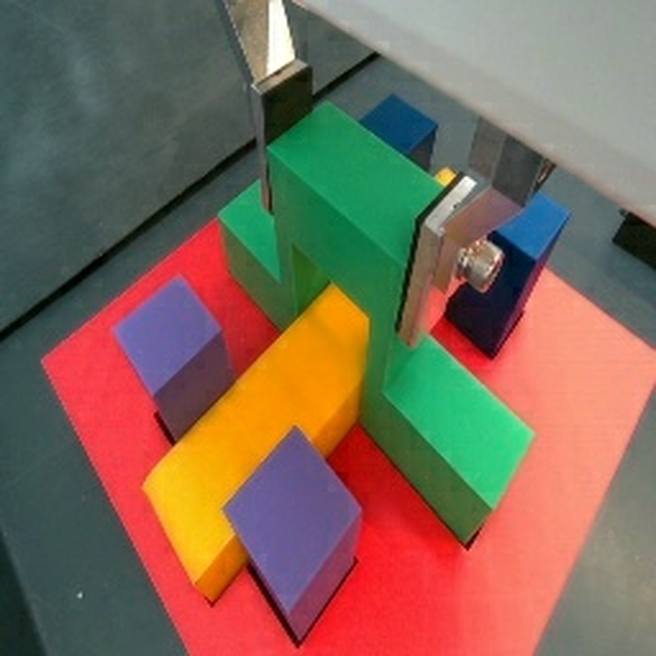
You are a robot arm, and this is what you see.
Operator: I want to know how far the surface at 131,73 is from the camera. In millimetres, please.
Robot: 313 mm
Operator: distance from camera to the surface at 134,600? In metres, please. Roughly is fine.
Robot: 0.21 m
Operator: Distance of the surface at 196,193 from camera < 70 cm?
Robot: Yes
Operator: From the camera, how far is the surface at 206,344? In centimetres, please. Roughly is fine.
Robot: 15 cm
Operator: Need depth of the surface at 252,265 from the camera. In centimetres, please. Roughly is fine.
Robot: 20 cm
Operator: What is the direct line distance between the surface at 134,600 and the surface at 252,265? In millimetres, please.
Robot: 145 mm
